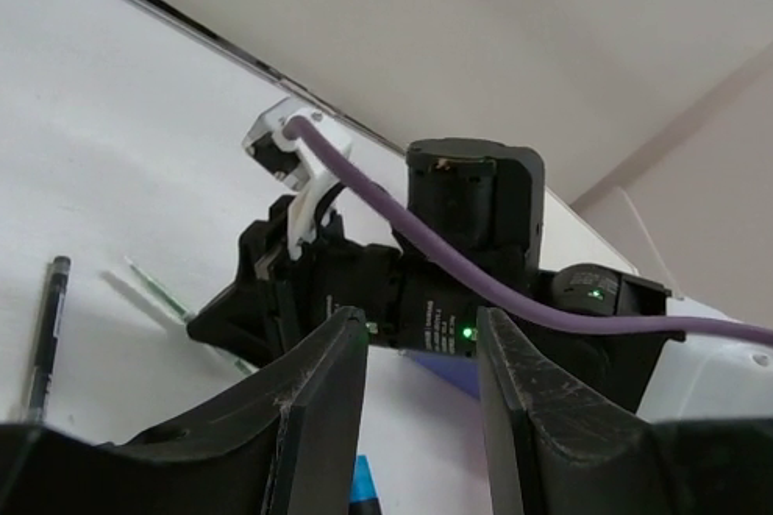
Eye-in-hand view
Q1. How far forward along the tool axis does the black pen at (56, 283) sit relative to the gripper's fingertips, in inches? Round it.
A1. 5 in

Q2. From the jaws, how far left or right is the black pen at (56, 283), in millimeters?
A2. 222 mm left

